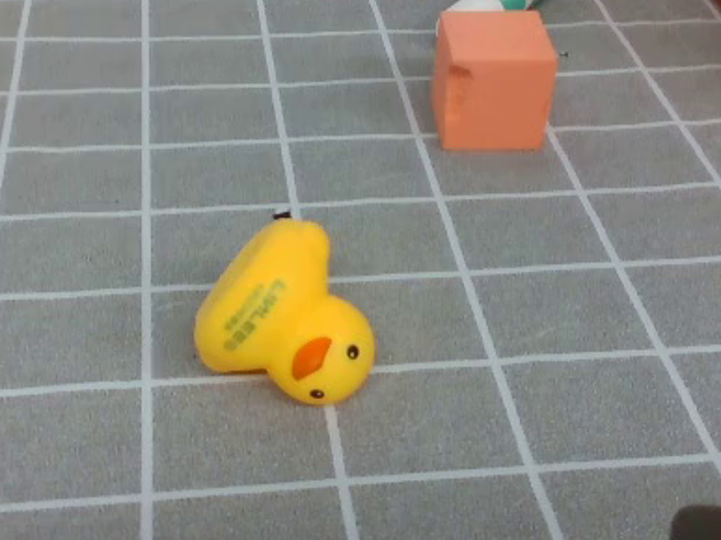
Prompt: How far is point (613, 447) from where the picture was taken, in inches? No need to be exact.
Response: Around 12 inches.

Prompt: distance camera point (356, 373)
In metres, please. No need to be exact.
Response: 0.29 metres from the camera.

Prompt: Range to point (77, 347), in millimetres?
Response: That's 313 millimetres.

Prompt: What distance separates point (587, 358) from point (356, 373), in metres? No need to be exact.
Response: Just about 0.07 metres.

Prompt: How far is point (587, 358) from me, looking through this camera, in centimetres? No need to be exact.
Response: Close to 32 centimetres.

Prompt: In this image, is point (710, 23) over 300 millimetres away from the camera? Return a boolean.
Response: True

